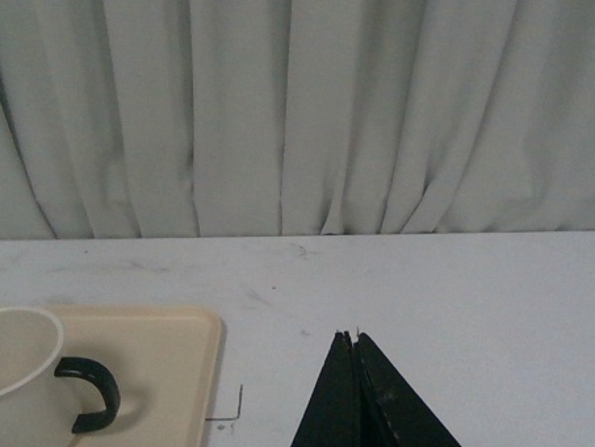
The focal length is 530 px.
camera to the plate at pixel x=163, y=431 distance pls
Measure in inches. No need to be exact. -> 15
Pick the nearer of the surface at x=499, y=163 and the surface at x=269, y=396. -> surface at x=269, y=396
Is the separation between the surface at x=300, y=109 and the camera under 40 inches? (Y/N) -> Y.
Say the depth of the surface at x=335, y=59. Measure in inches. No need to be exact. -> 19
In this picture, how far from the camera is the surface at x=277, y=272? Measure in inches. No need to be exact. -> 23
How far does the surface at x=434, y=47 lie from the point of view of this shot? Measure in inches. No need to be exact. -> 19
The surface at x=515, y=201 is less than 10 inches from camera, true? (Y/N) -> N.
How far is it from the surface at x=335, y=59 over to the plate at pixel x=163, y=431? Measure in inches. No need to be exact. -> 14
